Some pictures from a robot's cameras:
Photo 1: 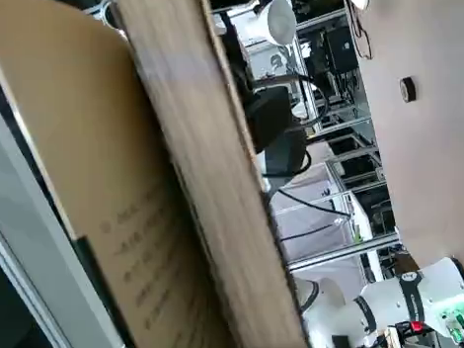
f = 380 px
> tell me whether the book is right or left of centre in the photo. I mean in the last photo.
left
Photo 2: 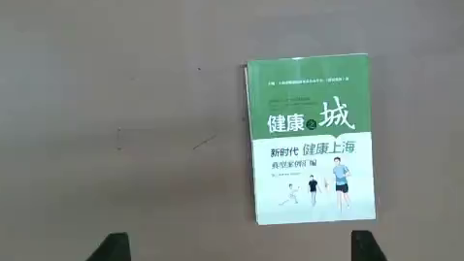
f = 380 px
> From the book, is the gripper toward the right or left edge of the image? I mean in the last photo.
left
